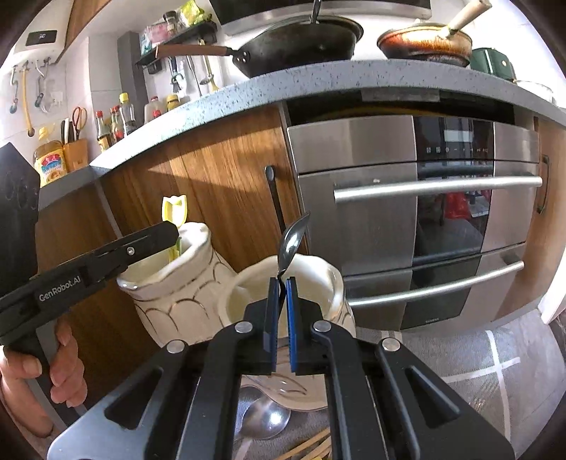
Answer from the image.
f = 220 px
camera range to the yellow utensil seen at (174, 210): 15.2 cm
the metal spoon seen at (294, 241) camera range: 13.5 cm
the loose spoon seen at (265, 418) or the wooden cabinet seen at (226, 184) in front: the loose spoon
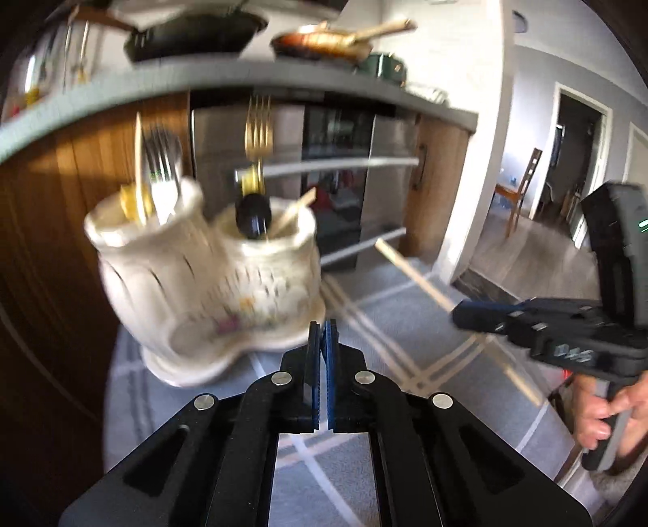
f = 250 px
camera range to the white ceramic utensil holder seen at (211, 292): 14.9 cm
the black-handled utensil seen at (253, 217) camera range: 18.9 cm
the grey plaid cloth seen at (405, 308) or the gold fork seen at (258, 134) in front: the gold fork
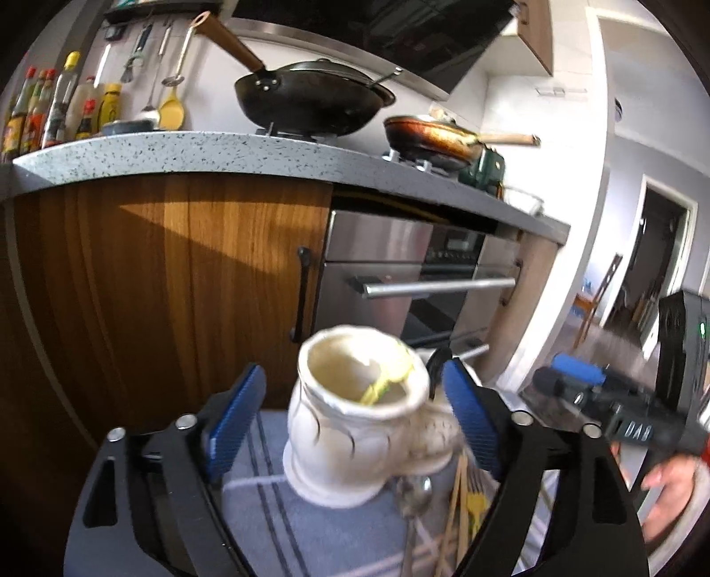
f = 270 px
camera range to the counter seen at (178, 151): 20.7 cm
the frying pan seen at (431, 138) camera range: 62.7 cm
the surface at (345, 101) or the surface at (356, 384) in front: the surface at (356, 384)
